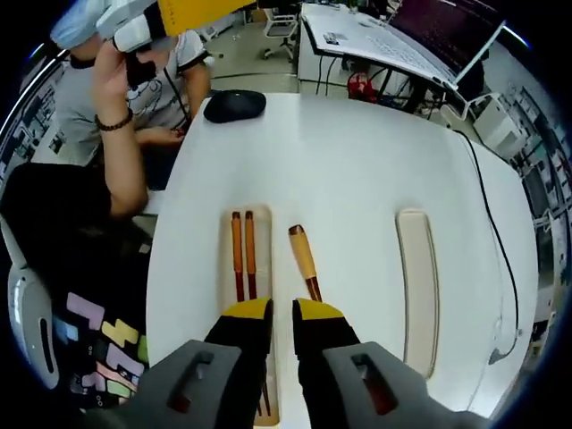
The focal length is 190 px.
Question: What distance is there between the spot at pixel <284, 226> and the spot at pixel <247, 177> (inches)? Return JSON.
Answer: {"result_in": 2.9}

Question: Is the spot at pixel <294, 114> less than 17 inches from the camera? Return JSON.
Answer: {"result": true}

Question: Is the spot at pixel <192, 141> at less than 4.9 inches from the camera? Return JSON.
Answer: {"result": false}

